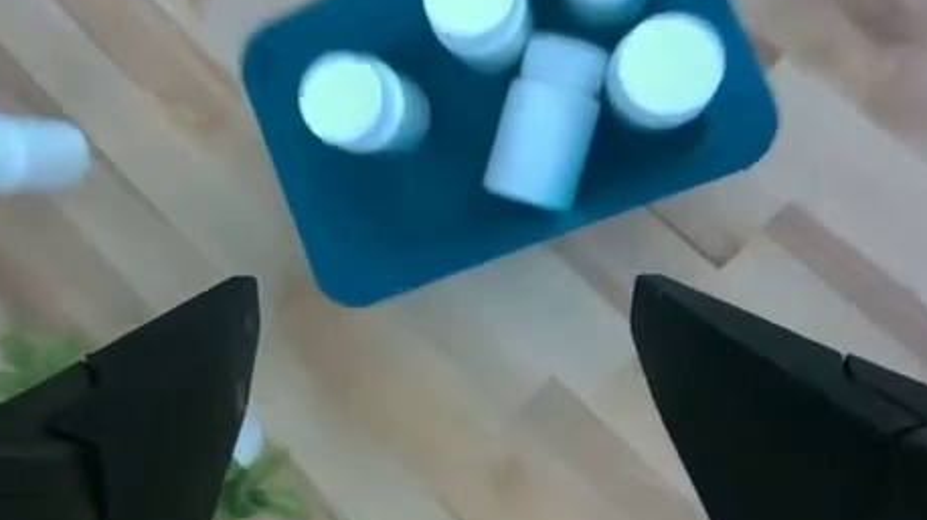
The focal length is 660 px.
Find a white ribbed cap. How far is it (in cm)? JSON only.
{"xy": [670, 57], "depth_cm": 22.8}
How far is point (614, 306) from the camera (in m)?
0.306
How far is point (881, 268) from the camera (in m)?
0.275
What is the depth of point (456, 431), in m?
0.328
